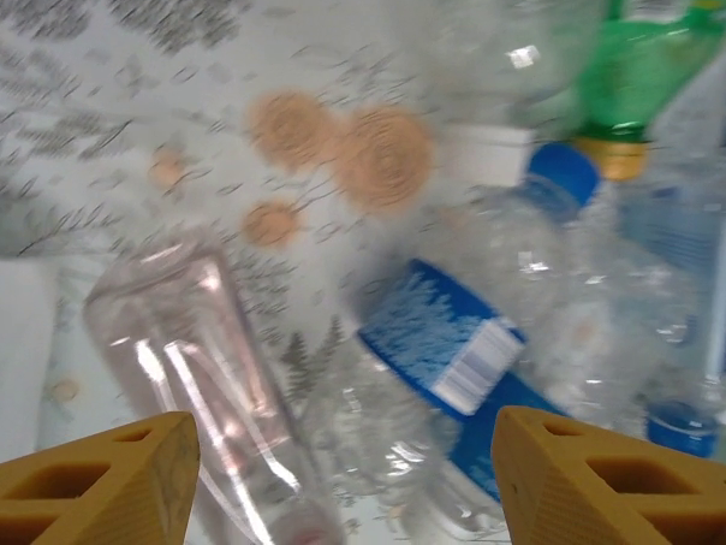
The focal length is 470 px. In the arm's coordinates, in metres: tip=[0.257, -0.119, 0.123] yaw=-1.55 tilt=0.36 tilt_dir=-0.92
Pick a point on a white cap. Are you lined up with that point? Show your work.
White cap: at (481, 154)
Spot straight below the gripper: (265, 279)
Gap right in the picture ≈ 0.074 m
Gap up in the picture ≈ 0.051 m
Picture right, in the arm's axes = (cos(yaw), sin(yaw)) = (cos(-1.55), sin(-1.55)) = (0.021, -1.000)
Picture up, in the arm's axes = (-sin(yaw), cos(yaw)) = (1.000, 0.021)
Move = gap right × picture right + gap up × picture up = 0.074 × (0.021, -1.000) + 0.051 × (1.000, 0.021) = (0.053, -0.073) m
Target = tip + move = (0.257, -0.119) + (0.053, -0.073) = (0.310, -0.192) m
Length of the move = √(0.053² + (-0.073)²) = 0.090 m
Lined up (within 0.02 m)? 0.090 ≥ 0.02, so no
